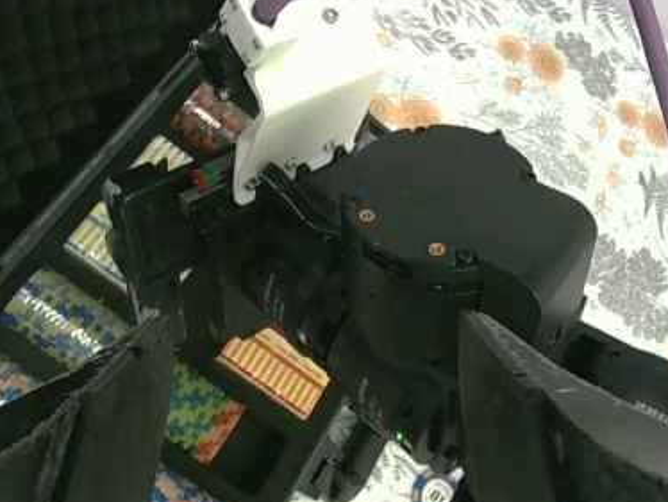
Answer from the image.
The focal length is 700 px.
> Would you say the spot at (484, 251) lies more than 0.1 m from where the camera is? Format: JSON
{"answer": true}
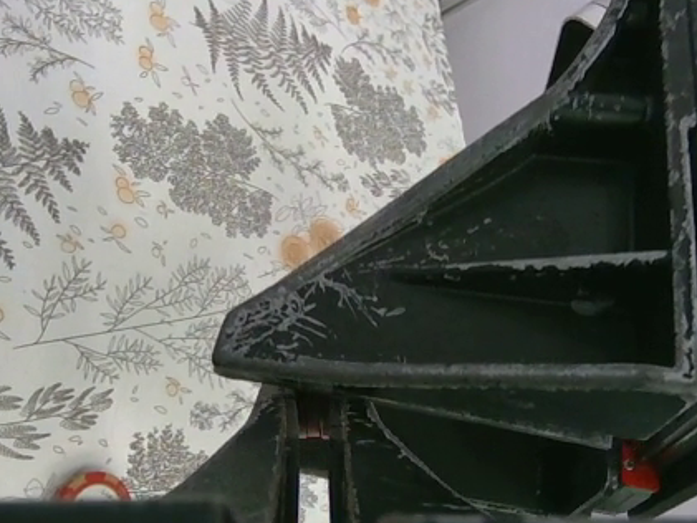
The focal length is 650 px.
> Would you say the spot at (75, 495) lies more than 0.7 m from where the camera is? Format: JSON
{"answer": false}
